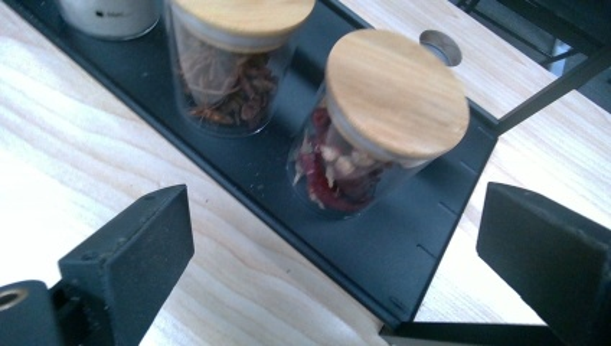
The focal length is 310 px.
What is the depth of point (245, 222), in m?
0.191
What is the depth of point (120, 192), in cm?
17.9
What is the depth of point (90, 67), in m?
0.184
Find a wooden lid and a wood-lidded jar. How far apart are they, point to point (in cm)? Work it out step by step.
Wooden lid: at (395, 94), depth ≈ 13.1 cm
Wood-lidded jar: at (386, 121), depth ≈ 12.3 cm
Offset in the image plane ≈ 1.4 cm
Depth offset = 13.1 - 12.3 = 0.8 cm
Total distance = √(offset in the image plane² + depth offset²) = √(1.4² + 0.8²) = 1.6 cm
